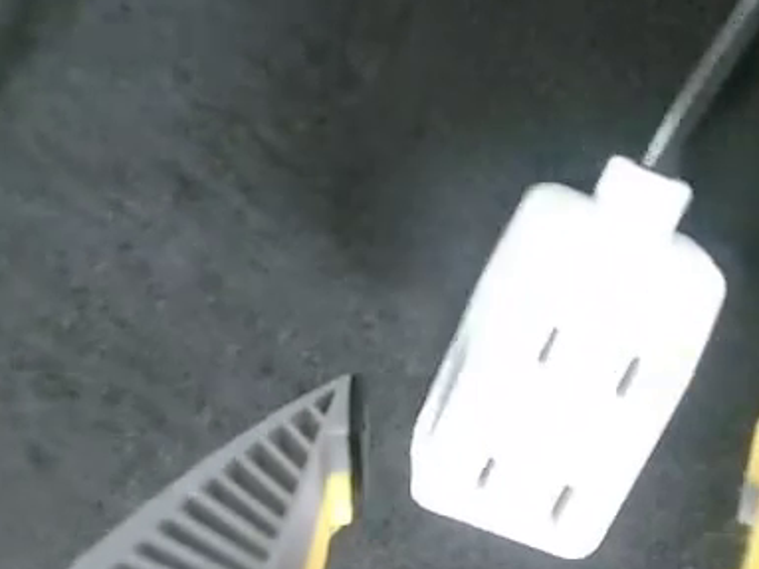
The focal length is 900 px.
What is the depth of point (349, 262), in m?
0.139
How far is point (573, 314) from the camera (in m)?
0.120
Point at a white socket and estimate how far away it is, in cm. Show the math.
Pixel: (585, 330)
Edges: (493, 533), (655, 173)
Size in the image = √((655 − 493)² + (533 − 173)²) = 395 px
Actual size ≈ 5.5 cm
Depth = focal length × actual size / size in the image = 900 × 5.5 / 395 = 12.5 cm
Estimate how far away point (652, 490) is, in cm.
14.8
